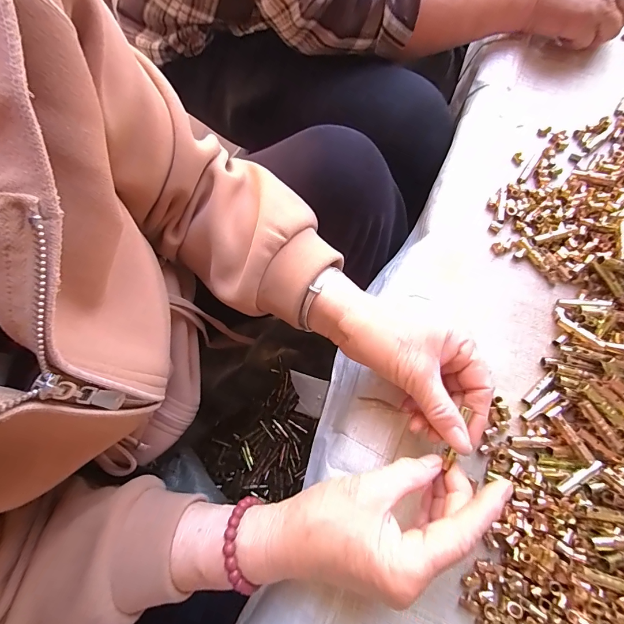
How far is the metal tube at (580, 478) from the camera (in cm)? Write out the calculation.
Edge pixels: (559, 492), (601, 462)
True size ≈ 3.9 cm
Size in the image = √((601 − 559)² + (492 − 462)²) = 52 px
Focal length ≈ 360 px
Distance = focal length × true size ÷ size in the image = 360 × 3.9 ÷ 52 = 27.0 cm
